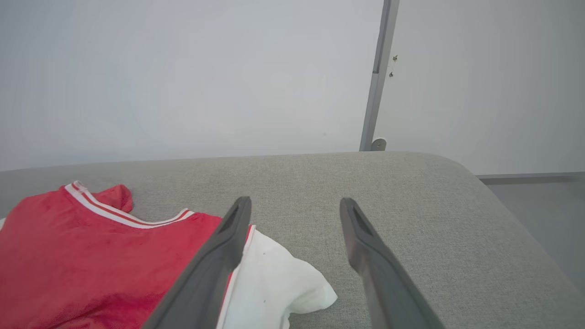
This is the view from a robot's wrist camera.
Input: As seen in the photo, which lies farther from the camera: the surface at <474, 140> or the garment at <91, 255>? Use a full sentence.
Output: Between the surface at <474, 140> and the garment at <91, 255>, the greater distance from the camera belongs to the surface at <474, 140>.
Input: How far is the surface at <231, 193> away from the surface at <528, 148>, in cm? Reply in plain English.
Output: Straight-line distance, the surface at <231, 193> to the surface at <528, 148>: 96.2 cm.
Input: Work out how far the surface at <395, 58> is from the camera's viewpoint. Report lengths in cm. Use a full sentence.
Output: In this image, the depth of the surface at <395, 58> is roughly 56.1 cm.
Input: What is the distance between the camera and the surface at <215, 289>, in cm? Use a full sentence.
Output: The distance from the camera to the surface at <215, 289> is 6.8 cm.
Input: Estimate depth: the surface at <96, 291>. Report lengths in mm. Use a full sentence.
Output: Measured from the camera, the surface at <96, 291> is 181 mm away.
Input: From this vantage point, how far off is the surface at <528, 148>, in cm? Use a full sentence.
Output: The estimated depth of the surface at <528, 148> from the camera is 72.4 cm.
